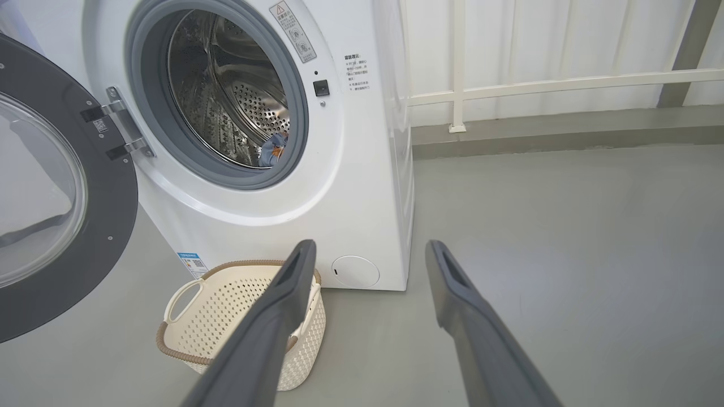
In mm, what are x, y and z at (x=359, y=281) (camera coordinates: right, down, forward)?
(-3, 171, 609)

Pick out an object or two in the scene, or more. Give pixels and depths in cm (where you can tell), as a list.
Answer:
- basket [237,316]
- open door [51,191]: 39.0 cm
- white railing [537,84]: 105.8 cm

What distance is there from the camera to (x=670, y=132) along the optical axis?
945mm

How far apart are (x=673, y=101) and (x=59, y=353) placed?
7.119ft

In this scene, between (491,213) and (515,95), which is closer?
(491,213)

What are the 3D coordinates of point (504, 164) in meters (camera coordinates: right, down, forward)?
(0.537, -0.142, 1.040)

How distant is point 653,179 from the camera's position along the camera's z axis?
0.81 metres

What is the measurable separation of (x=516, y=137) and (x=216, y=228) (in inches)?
42.36

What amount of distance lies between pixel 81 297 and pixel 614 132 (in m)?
1.55

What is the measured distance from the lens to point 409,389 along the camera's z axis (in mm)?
457

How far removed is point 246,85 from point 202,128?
6.78 inches

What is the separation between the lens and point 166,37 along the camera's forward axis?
0.45 m

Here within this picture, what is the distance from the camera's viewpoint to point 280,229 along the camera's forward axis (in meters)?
0.56

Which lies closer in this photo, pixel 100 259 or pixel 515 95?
pixel 100 259

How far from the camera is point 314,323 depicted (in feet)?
1.59

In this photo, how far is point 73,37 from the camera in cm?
40.7

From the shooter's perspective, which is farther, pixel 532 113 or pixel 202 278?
pixel 532 113

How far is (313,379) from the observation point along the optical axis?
497 mm
